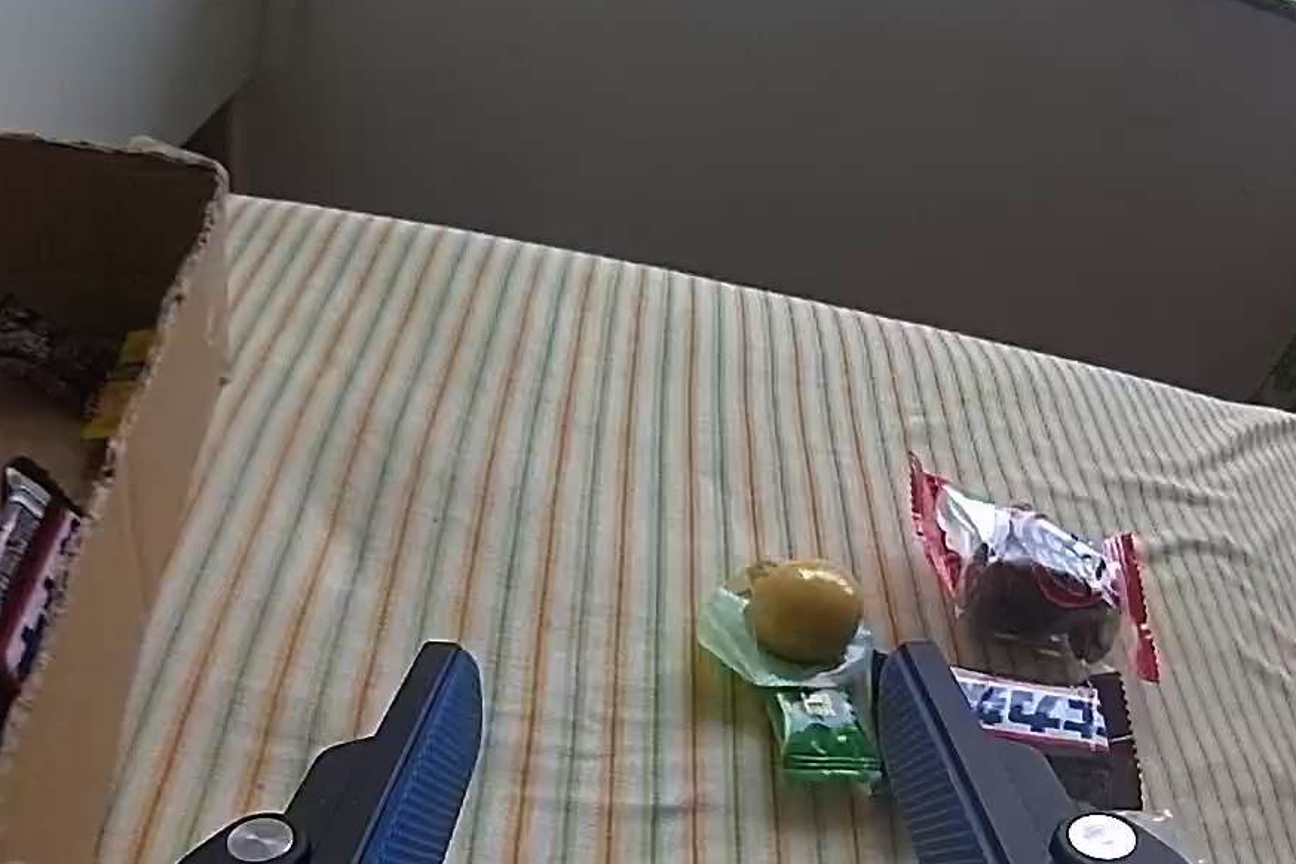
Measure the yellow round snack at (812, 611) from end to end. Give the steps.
Real size ≈ 2.8 cm
Edges: (747, 611), (861, 611)
Apparent size = 861 - 747 = 114 px
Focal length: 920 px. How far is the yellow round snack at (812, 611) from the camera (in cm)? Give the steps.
Depth = focal length * real size / apparent size = 920 * 2.8 / 114 = 22.6 cm
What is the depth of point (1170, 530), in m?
0.306
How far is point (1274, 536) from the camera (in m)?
0.324
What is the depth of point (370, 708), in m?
0.182
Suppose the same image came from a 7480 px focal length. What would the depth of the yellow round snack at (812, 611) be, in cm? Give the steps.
Depth = focal length * real size / apparent size = 7480 * 2.8 / 114 = 183.7 cm
